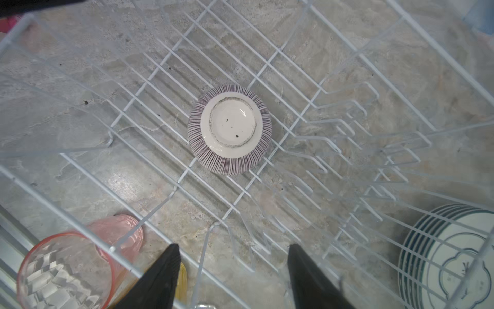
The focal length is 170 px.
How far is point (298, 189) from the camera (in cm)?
27.1
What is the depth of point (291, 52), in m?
0.274
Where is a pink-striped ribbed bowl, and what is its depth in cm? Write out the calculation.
Pixel: (229, 127)
Edges: (203, 94), (255, 164)
Size in pixels = sqrt((255 - 203)^2 + (164 - 94)^2) = 87 px
Actual size ≈ 9.9 cm
Distance = focal length * actual size / size in pixels = 170 * 9.9 / 87 = 19.3 cm
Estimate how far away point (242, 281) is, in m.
0.261
